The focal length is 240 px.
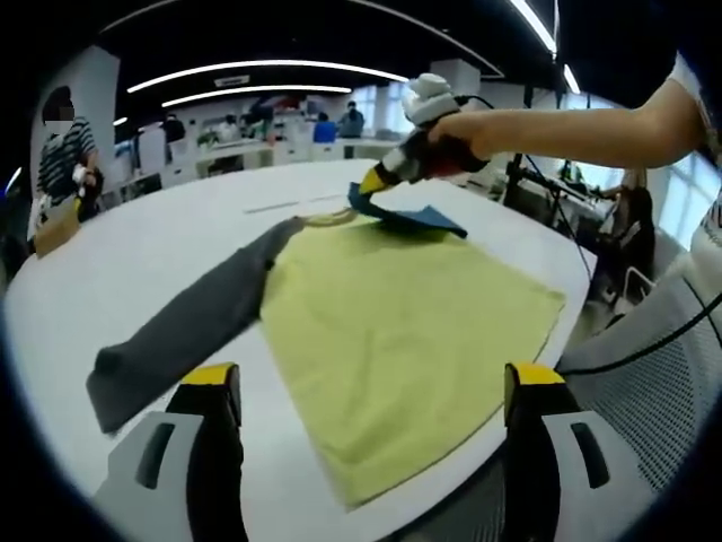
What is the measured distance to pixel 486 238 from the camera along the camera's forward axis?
0.45m

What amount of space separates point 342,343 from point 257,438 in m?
0.12

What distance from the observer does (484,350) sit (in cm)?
21.1

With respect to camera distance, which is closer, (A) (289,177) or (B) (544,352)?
(B) (544,352)

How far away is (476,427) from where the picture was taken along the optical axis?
0.14 meters

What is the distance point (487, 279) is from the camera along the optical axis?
1.049 feet

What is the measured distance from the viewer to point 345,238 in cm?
39.2

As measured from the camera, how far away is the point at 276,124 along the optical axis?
14.505 ft

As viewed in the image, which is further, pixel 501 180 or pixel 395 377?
pixel 501 180

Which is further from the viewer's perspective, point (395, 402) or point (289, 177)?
point (289, 177)

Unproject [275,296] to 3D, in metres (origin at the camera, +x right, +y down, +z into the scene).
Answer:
(-0.110, 0.035, 0.263)

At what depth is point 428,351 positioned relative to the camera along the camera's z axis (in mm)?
210

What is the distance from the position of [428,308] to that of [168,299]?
0.34 m

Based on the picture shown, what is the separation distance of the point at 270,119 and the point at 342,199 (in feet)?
17.59

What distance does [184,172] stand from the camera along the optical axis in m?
1.63

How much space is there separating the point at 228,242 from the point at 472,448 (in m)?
0.44

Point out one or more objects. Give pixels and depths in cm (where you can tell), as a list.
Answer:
- blue sleeve (412, 215)
- white table (147, 248)
- grey sleeve (192, 328): 20.3 cm
- mesh chair (656, 384)

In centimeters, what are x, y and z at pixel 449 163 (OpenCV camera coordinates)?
(10.0, -13.0, 27.1)
